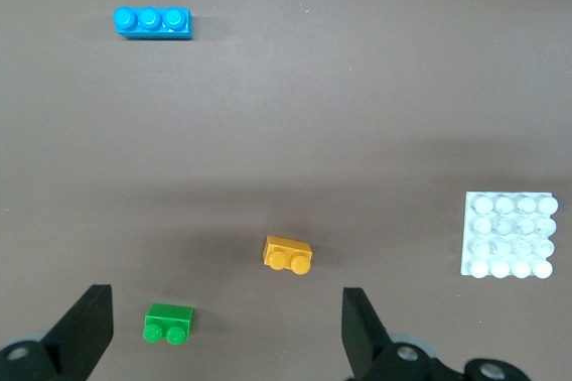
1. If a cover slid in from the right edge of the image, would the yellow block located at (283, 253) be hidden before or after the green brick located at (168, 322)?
Before.
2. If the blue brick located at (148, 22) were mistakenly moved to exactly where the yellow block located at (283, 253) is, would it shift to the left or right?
Right.
